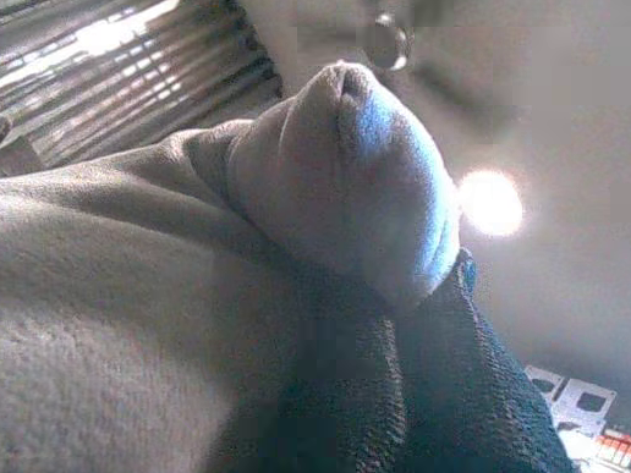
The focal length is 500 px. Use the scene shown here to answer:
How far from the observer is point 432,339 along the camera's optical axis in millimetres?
63

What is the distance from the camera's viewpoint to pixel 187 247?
8.0 centimetres

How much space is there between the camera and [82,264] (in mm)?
70

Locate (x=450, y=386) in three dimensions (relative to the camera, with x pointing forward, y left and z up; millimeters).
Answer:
(59, -16, -18)

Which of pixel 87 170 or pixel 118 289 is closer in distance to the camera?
pixel 118 289

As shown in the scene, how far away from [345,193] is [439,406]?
0.029 m

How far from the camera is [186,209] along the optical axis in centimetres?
8.6

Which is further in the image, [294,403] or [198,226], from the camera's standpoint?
[198,226]

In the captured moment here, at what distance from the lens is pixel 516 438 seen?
5.2 cm

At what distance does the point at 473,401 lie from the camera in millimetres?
57

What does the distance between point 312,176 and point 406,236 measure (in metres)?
0.015

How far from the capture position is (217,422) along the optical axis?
0.062 meters

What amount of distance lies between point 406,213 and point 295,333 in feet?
0.083

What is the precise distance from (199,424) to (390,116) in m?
0.046

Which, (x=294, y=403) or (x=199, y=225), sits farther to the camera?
(x=199, y=225)

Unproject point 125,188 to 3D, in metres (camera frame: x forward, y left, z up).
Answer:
(0.088, 0.033, 0.008)

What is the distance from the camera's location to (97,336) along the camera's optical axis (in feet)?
0.201

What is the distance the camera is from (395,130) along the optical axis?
6.5 centimetres

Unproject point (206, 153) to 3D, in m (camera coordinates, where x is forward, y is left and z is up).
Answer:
(0.099, 0.021, 0.016)

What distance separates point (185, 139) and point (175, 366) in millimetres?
59
